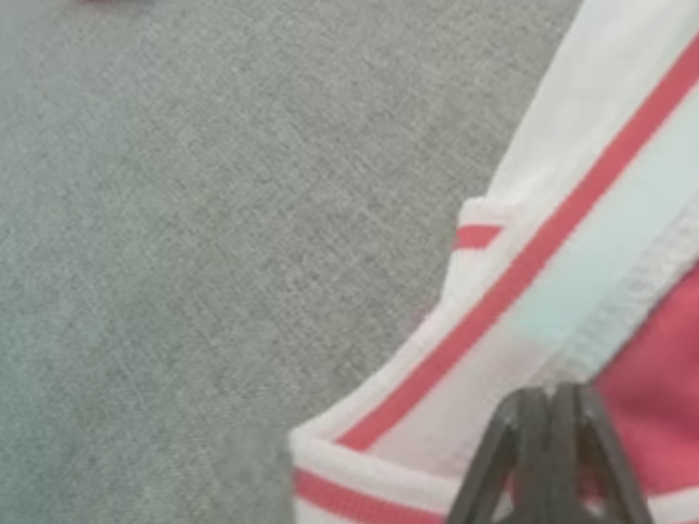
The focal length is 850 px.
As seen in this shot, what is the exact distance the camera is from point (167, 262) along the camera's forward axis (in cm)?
19.5

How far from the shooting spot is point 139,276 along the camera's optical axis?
0.198 m

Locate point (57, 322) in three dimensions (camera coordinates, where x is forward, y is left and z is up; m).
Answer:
(0.205, 0.063, -0.014)

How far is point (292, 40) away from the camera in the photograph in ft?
0.744

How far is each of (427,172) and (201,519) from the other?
0.075 metres

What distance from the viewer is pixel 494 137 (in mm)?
160

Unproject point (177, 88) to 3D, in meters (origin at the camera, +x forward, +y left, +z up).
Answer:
(0.245, 0.044, 0.045)

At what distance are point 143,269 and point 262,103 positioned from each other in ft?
0.162

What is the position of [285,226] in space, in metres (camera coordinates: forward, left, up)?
(0.180, 0.012, 0.007)

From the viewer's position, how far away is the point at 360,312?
0.152 metres

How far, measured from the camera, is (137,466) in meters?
0.162

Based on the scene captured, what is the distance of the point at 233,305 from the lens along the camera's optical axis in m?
0.174

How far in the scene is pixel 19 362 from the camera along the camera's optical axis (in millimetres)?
204

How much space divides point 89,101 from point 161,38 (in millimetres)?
28

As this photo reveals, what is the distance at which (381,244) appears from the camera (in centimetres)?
16.0
